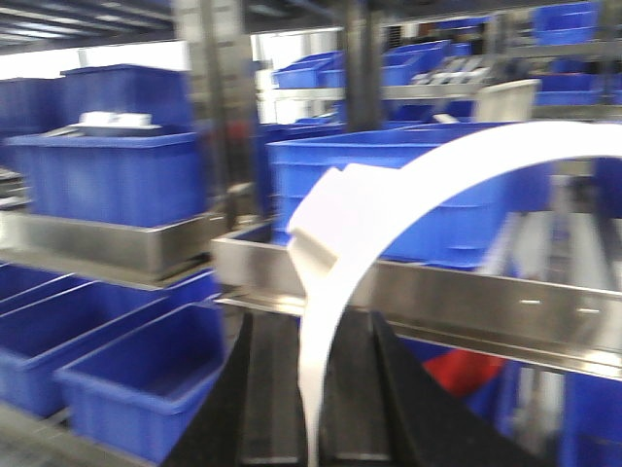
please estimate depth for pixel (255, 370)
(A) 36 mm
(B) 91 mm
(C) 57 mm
(B)
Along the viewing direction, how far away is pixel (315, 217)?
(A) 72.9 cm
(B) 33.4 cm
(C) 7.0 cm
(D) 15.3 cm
(D)
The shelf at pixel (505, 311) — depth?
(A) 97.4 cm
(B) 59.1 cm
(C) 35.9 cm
(B)
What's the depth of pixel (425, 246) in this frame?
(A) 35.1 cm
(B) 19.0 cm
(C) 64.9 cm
(C)
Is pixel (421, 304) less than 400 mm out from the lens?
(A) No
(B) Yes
(A)
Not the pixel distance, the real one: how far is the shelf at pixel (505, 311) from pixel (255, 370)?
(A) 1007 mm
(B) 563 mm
(B)
